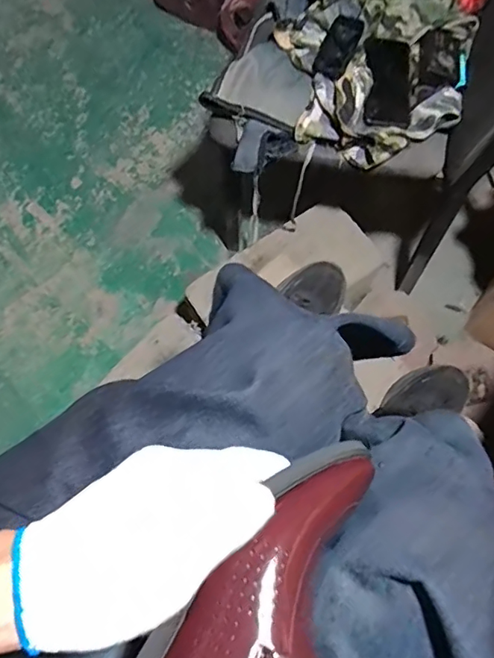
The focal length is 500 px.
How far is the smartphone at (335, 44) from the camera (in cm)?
82.3
